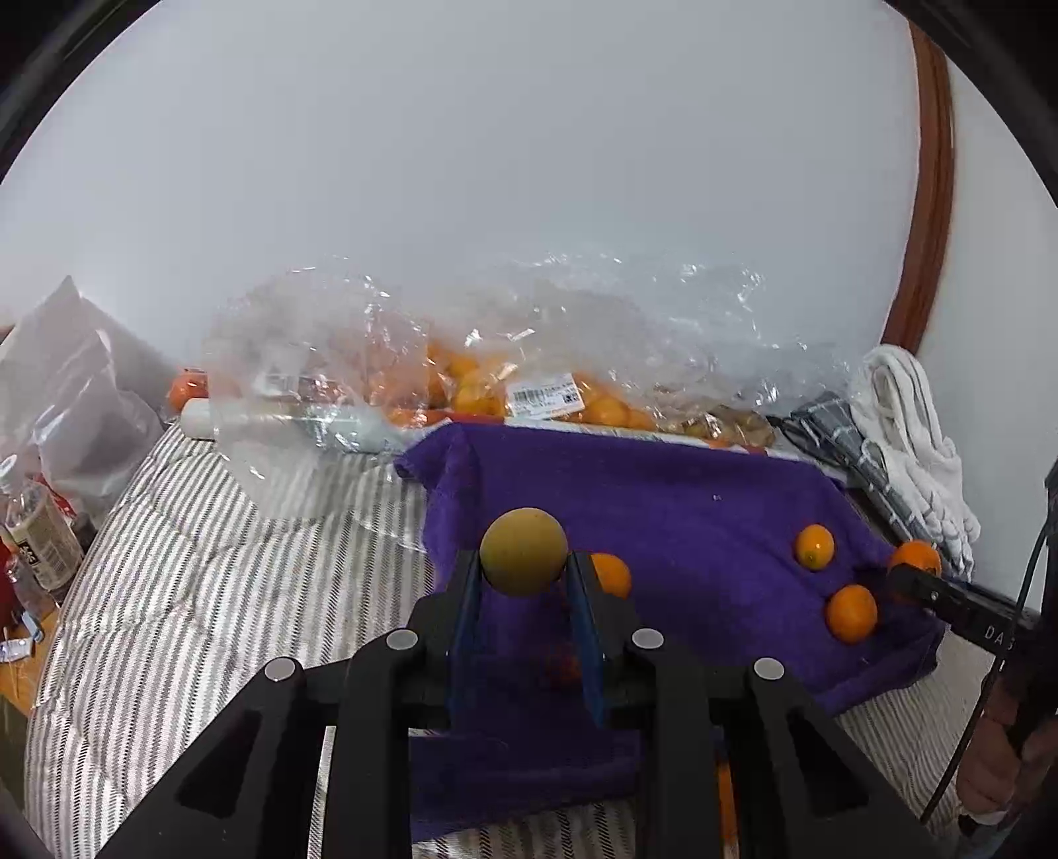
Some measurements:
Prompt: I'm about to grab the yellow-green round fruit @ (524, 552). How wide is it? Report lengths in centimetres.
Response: Measured across, the yellow-green round fruit @ (524, 552) comes to 2.5 centimetres.

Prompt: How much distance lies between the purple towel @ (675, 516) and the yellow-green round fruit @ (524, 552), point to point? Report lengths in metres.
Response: From the purple towel @ (675, 516) to the yellow-green round fruit @ (524, 552) it is 0.187 metres.

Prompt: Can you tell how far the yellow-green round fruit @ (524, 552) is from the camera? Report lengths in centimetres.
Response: The yellow-green round fruit @ (524, 552) appears at a camera distance of 11.0 centimetres.

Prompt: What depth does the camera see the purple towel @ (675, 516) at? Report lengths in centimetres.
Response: From where the picture was taken, the purple towel @ (675, 516) is about 26.4 centimetres away.

